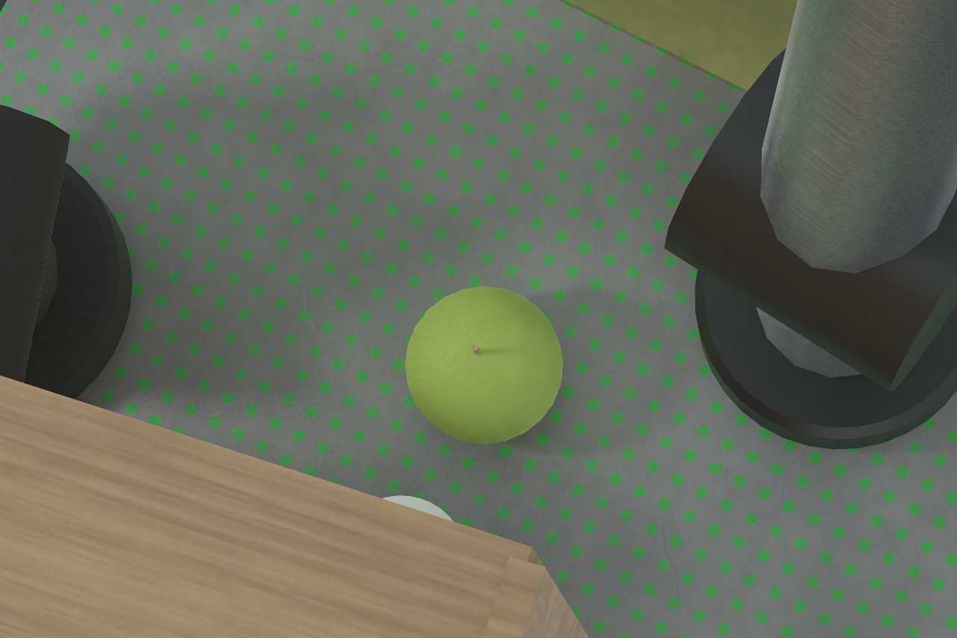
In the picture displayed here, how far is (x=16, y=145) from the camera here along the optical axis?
1339 millimetres

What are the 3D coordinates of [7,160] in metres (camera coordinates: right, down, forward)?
(-0.182, -0.061, 1.335)

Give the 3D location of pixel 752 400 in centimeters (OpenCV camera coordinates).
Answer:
(11.0, 3.3, 139.3)

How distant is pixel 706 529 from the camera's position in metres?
1.419

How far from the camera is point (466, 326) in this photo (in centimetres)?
138.6

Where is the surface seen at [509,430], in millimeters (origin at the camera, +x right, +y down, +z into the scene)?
(13, 45, 1396)

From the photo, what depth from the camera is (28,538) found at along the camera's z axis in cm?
79.9

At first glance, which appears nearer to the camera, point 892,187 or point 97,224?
point 892,187

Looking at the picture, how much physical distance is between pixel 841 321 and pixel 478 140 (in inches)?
10.89

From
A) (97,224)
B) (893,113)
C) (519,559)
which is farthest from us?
(97,224)

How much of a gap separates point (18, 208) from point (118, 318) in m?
0.113

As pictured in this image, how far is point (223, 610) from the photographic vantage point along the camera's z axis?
792 mm

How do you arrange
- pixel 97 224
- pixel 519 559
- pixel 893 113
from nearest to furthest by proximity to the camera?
pixel 519 559
pixel 893 113
pixel 97 224

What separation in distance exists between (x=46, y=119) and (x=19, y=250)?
15.1 centimetres

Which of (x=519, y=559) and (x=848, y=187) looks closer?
(x=519, y=559)

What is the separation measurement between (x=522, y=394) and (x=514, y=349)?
0.061ft

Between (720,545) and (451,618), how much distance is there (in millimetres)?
640

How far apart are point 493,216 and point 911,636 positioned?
246 millimetres

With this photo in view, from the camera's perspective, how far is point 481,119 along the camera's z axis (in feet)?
4.793

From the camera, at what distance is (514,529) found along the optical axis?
1427 mm

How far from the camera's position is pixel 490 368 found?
1381 millimetres

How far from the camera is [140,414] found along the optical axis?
1.451 m
